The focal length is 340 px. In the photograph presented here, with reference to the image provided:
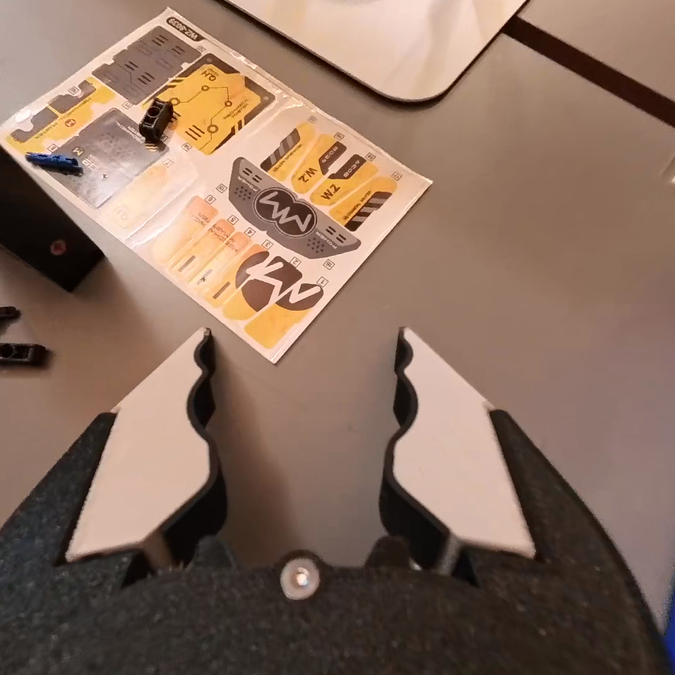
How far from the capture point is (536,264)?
0.601 ft

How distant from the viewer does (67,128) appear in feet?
0.58

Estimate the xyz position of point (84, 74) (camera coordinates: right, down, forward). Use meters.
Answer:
(-0.141, -0.144, 0.190)

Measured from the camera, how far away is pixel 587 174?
0.678 feet

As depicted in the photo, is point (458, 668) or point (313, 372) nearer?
point (458, 668)

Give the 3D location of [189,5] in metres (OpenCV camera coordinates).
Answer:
(-0.092, -0.199, 0.217)

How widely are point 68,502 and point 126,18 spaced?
274mm

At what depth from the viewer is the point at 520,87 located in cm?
22.5

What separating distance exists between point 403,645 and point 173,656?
0.03m

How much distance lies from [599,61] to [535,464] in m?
0.28

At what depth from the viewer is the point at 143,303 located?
15.1cm

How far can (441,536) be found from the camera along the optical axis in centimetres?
6.3

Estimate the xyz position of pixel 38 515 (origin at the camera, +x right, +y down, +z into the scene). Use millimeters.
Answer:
(-57, 34, 57)

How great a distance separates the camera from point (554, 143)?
0.21 meters

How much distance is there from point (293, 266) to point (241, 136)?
83mm

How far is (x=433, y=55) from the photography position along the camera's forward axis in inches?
8.65

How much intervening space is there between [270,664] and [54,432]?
0.14m

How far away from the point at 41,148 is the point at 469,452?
0.24 meters

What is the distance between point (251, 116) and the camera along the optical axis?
19.4cm

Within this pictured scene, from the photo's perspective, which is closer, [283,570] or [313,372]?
[283,570]
